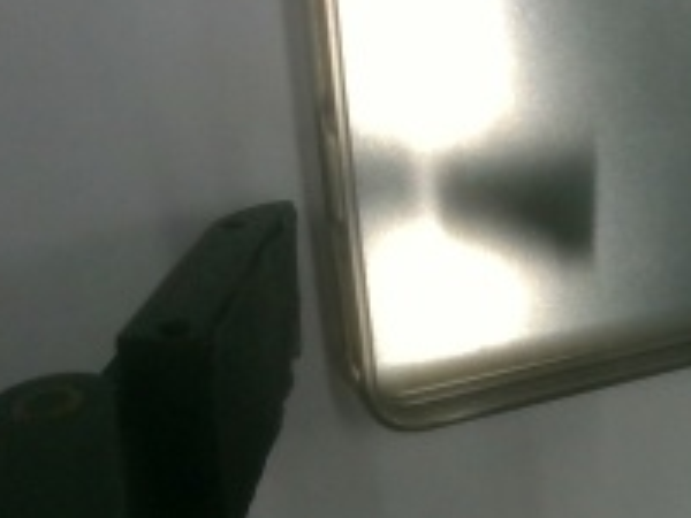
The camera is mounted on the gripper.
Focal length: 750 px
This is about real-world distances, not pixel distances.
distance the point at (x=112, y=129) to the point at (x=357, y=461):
2.5 inches
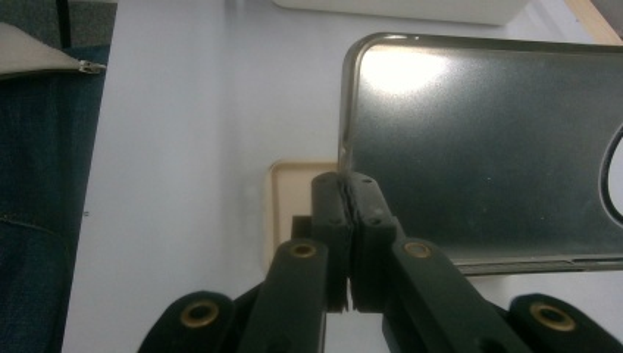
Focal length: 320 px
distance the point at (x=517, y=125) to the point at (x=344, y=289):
3.9 inches
